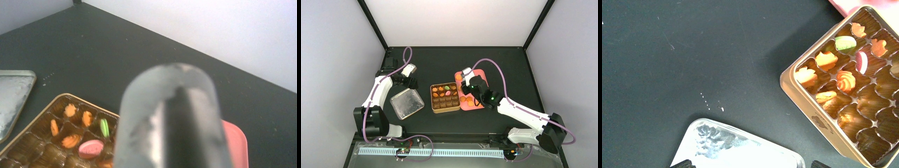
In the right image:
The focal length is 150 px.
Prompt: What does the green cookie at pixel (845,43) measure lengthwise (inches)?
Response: My estimate is 1.3 in.

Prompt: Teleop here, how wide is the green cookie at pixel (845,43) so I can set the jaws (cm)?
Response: Approximately 2.0 cm.

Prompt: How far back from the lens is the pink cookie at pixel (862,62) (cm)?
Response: Approximately 22.6 cm.

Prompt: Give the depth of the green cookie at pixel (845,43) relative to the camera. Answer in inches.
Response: 9.2 in from the camera.

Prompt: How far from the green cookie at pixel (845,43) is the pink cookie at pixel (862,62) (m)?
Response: I get 0.037 m.

